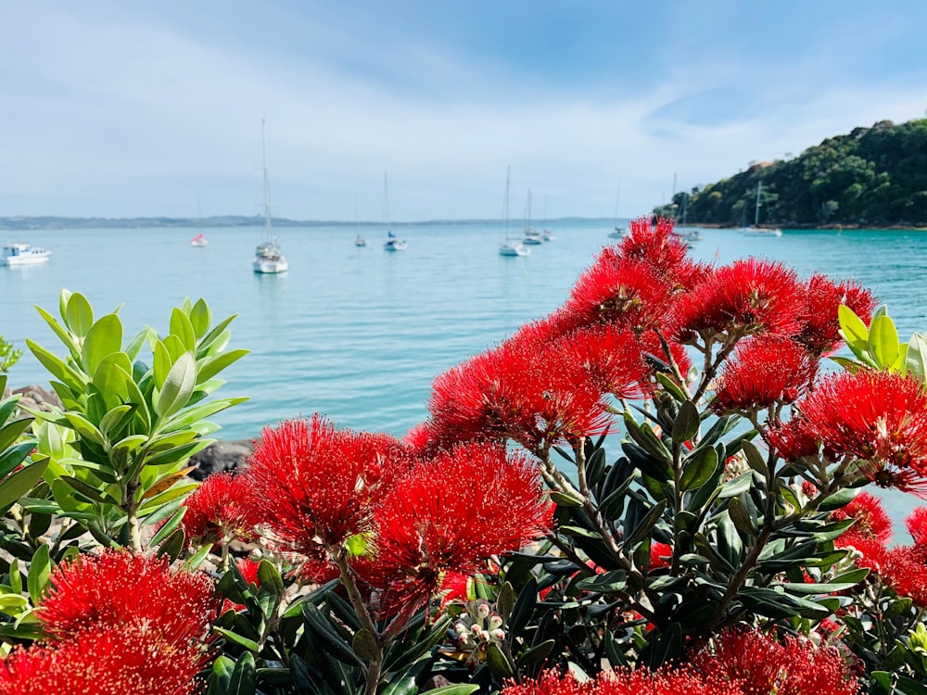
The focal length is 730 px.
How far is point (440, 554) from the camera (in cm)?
38.8
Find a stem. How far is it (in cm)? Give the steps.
Location: (133, 515)
Endpoints: (129, 481), (136, 551)
Span in the image = √((136 - 129)² + (551 - 481)²) = 70 px
Actual span ≈ 5.1 cm
Depth = focal length · actual span / span in the image = 730 · 5.1 / 70 = 53.2 cm
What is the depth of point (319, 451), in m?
0.413
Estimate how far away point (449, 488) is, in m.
0.395
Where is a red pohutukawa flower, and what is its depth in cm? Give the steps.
Location: (517, 397)
Endpoints: (428, 402), (601, 391)
Span in the image = √((601 - 428)² + (402 - 391)²) = 173 px
Actual span ≈ 12.2 cm
Depth = focal length · actual span / span in the image = 730 · 12.2 / 173 = 51.5 cm
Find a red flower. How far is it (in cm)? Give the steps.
Location: (453, 519)
Endpoints: (366, 580), (535, 465)
Span in the image = √((535 - 366)² + (580 - 465)²) = 204 px
Actual span ≈ 11.1 cm
Depth = focal length · actual span / span in the image = 730 · 11.1 / 204 = 39.7 cm
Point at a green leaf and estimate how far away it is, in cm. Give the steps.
Location: (177, 386)
Endpoints: (162, 418), (192, 353)
Span in the image = √((192 - 162)² + (418 - 353)²) = 72 px
Actual span ≈ 4.7 cm
Depth = focal length · actual span / span in the image = 730 · 4.7 / 72 = 47.7 cm
